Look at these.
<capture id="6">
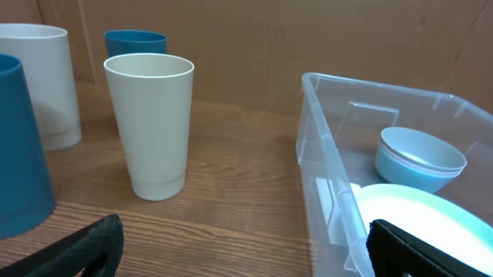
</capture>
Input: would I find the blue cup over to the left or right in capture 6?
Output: left
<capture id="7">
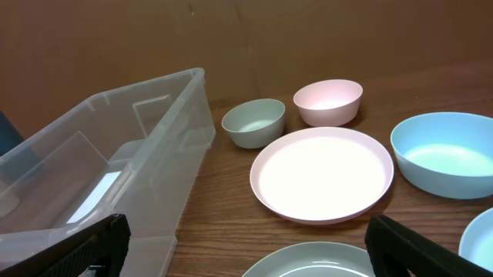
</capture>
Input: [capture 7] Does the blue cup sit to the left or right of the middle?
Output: right
